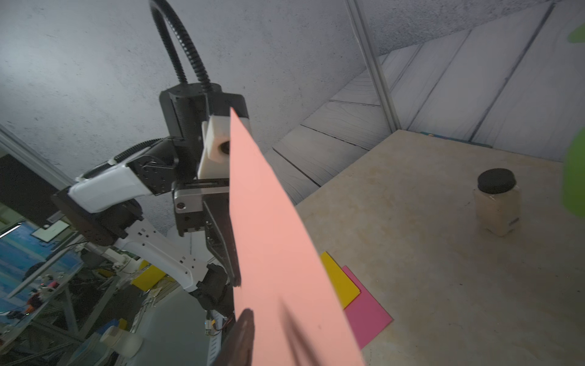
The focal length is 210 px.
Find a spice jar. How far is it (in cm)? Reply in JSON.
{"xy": [496, 193], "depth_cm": 31.3}
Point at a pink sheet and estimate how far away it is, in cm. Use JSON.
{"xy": [368, 318], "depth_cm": 37.3}
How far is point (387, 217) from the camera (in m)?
0.498
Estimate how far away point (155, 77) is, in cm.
57.6
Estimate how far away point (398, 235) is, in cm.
45.1
